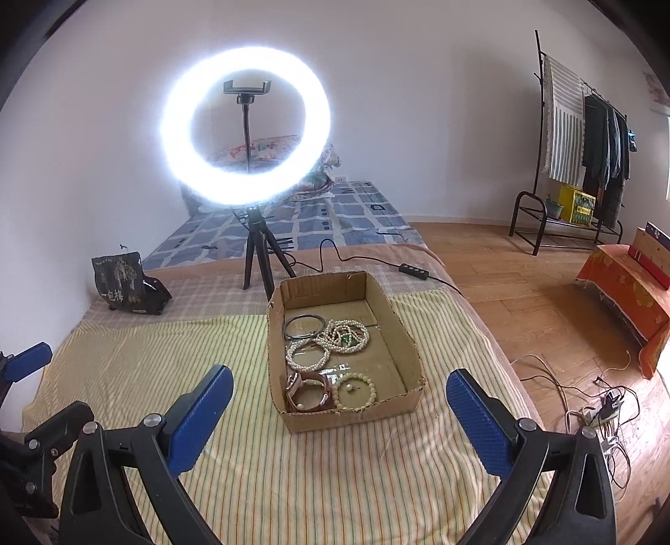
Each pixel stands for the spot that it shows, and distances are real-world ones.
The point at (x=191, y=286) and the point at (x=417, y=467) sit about 59.6 centimetres from each other.
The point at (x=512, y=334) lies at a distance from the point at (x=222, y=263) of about 103.5 centimetres.
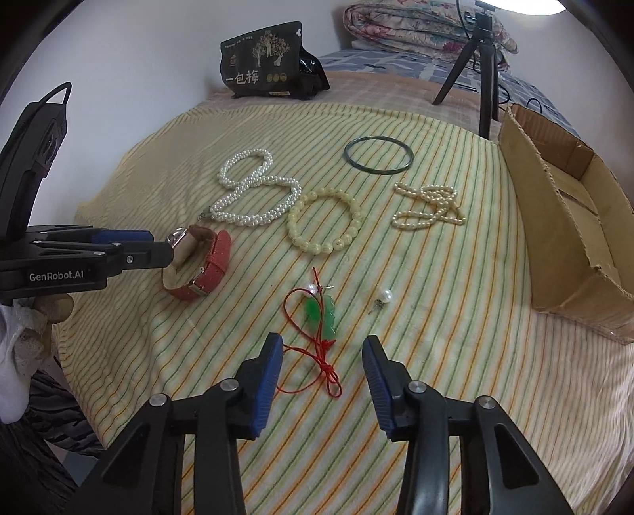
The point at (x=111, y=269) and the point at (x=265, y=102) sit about 38.5 centimetres from each other.
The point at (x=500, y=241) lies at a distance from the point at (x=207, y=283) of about 21.9 centimetres.
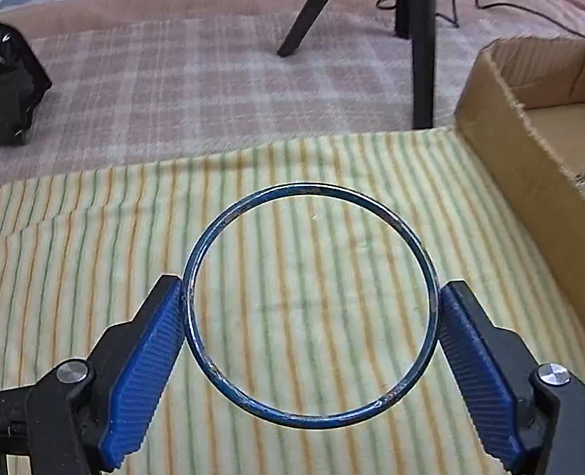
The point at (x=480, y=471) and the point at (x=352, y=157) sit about 18.4 centimetres from each other.
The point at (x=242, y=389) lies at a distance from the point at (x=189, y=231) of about 8.5 centimetres.
